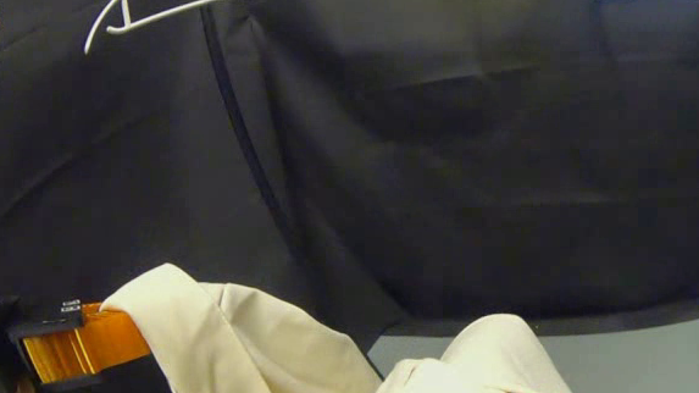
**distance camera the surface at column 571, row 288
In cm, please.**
99.4

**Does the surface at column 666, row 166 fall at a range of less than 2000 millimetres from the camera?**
Yes.

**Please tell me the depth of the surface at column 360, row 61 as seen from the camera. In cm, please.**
96.8

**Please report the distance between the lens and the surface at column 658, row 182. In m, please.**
0.733

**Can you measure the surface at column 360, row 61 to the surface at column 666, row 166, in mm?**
834

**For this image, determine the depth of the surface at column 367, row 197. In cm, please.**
114.7

